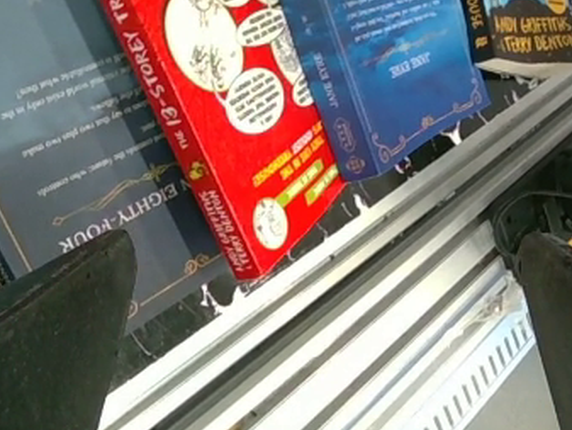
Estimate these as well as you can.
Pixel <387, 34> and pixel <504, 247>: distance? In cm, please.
~19.3 cm
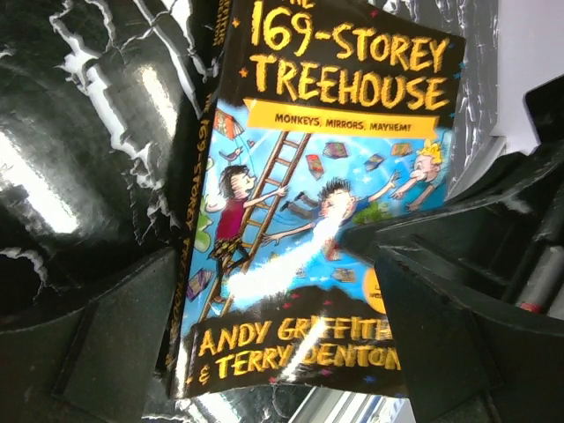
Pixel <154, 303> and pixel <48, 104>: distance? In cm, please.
~7.5 cm
